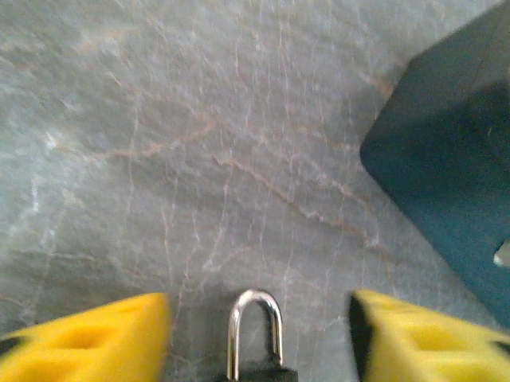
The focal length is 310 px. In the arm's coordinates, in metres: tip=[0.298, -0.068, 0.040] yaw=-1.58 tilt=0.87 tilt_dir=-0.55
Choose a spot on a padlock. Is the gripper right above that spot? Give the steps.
Padlock: at (250, 294)
Going straight down, the gripper lands at: (214, 301)
Offset right in the picture: about 0.014 m
Offset up in the picture: about 0.002 m
Picture right, in the arm's axes = (cos(yaw), sin(yaw)) = (cos(-1.58), sin(-1.58)) = (-0.009, -1.000)
Picture up, in the arm's axes = (-sin(yaw), cos(yaw)) = (1.000, -0.009)
Move = offset right * picture right + offset up * picture up = 0.014 * (-0.009, -1.000) + 0.002 * (1.000, -0.009) = (0.002, -0.014) m
New position = tip + move = (0.298, -0.068) + (0.002, -0.014) = (0.300, -0.082) m
Length of the move = sqrt(0.002^2 + (-0.014)^2) = 0.014 m
Lined up (within 0.02 m)? 0.014 < 0.02, so yes
